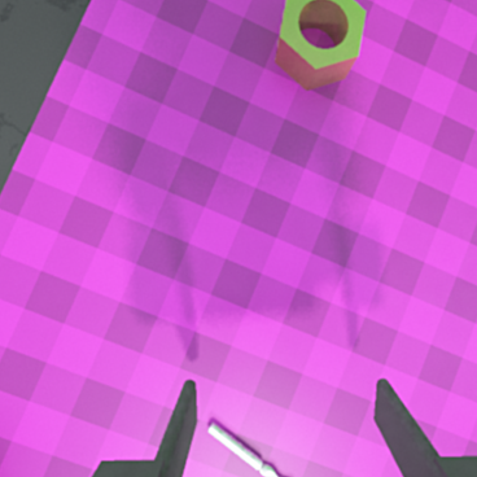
the nut @ (328,18) in-plane TCP correction - 2.1 cm to the right and 14.3 cm up.
fingertips → the drill bit @ (259,465) - 4.3 cm.
pixel (379,86) up/down offset (gripper frame) - 11.8 cm up.
jaw tips to the nut @ (328,18) forward along the gripper's axis - 5.7 cm.
